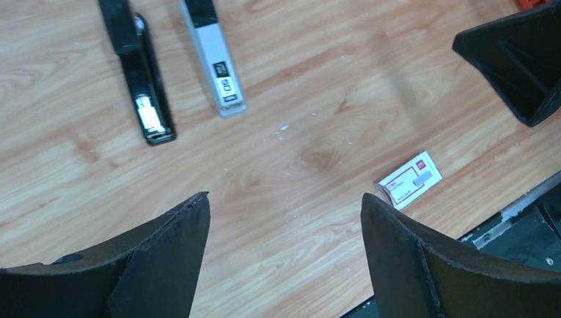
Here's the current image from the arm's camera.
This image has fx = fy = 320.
**Depth comparison between the spot at pixel x=185, y=249 and the spot at pixel x=155, y=74: which is farther?**
the spot at pixel x=155, y=74

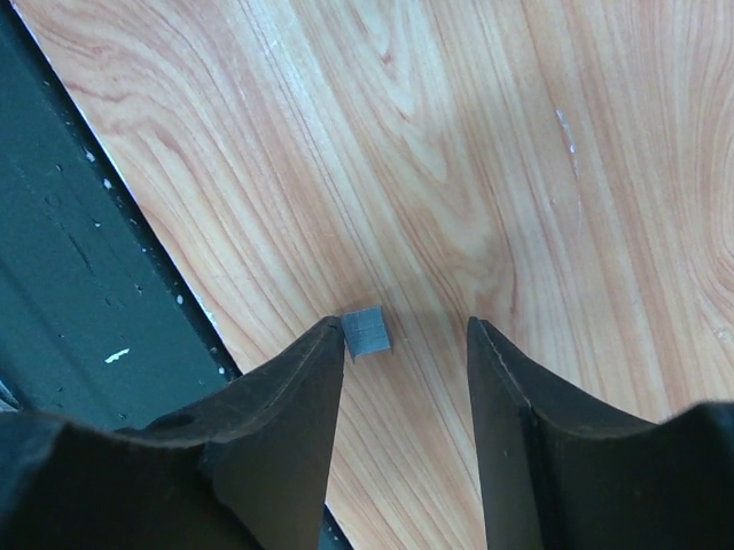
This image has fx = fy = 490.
**Depth comparison between the spot at pixel x=536, y=154 and the spot at pixel x=282, y=418: which is farther?**
the spot at pixel x=536, y=154

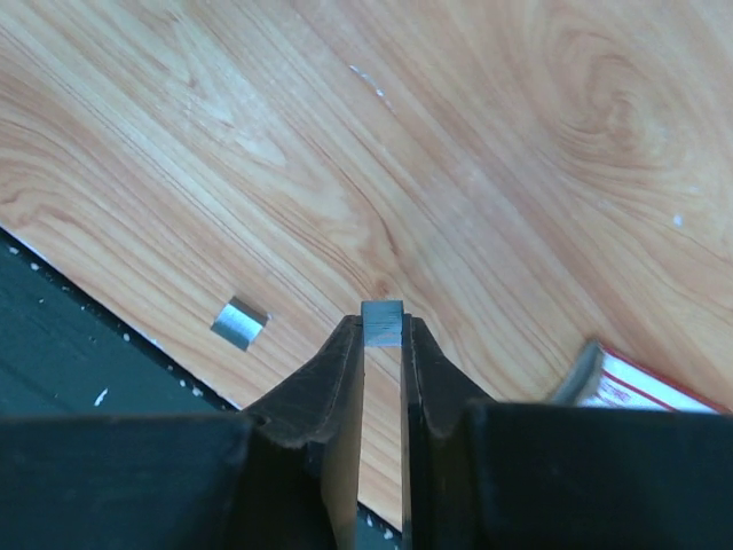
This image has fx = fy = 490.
**Depth comparison between the spot at pixel x=249, y=29 and the spot at pixel x=701, y=283: which is farther?**
the spot at pixel x=701, y=283

